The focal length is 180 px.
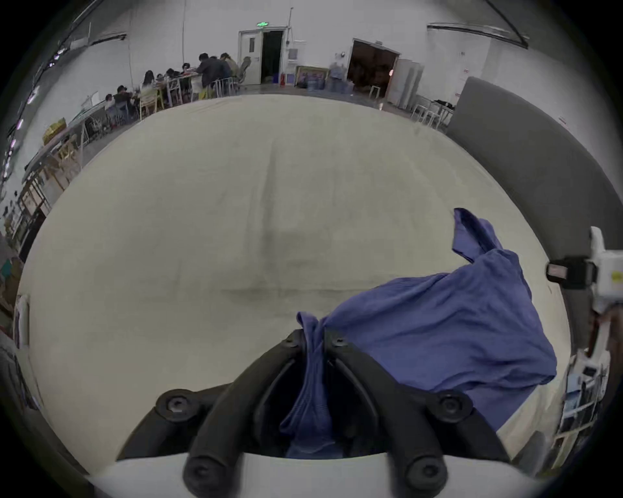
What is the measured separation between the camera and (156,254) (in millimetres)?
177

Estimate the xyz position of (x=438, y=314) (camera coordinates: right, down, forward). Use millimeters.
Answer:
(141, 72, 167)

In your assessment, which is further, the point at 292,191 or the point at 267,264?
the point at 292,191

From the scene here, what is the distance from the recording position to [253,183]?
10.48 inches

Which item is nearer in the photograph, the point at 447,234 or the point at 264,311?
the point at 264,311

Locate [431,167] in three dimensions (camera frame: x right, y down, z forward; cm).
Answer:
(33.8, -23.2, 41.7)

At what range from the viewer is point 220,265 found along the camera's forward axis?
183mm

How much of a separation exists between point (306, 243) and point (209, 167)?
24.4cm

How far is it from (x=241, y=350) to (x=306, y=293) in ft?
0.271

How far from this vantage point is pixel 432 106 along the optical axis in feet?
12.576

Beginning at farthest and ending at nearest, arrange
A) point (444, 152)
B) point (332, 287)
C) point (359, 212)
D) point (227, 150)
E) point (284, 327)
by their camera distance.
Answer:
point (444, 152) → point (227, 150) → point (359, 212) → point (332, 287) → point (284, 327)

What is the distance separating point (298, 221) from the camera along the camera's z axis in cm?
23.1

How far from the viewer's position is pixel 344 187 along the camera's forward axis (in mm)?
287

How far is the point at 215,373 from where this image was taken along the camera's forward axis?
0.403ft

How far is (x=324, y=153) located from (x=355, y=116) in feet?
1.470

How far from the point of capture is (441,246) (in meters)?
0.242

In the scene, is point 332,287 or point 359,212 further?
point 359,212

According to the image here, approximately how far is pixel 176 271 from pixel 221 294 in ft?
0.216

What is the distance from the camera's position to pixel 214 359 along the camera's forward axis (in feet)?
0.426

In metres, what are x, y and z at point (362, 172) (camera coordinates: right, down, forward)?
(0.097, -0.147, 0.324)

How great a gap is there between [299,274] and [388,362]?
126 millimetres

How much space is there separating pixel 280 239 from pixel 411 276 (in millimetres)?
165

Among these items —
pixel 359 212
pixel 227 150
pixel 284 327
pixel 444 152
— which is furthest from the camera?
pixel 444 152
